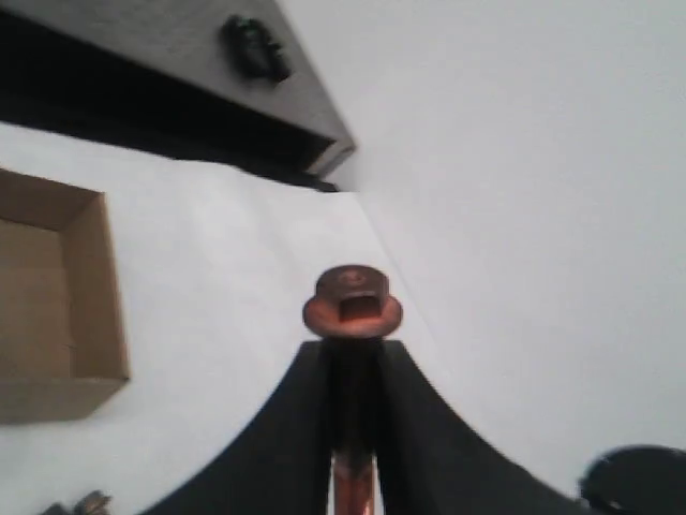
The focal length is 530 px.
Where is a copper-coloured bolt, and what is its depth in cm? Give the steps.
Location: (354, 306)
Edges: (308, 302), (398, 302)
Apparent span = 398 - 308 = 90 px
Physical span ≈ 1.8 cm
Distance = focal length · physical span / apparent span = 530 · 1.8 / 90 = 10.6 cm
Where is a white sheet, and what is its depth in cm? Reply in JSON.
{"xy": [222, 249], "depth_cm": 52.4}
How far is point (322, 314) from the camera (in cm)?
10.0
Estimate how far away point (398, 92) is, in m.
0.826
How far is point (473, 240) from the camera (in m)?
0.748
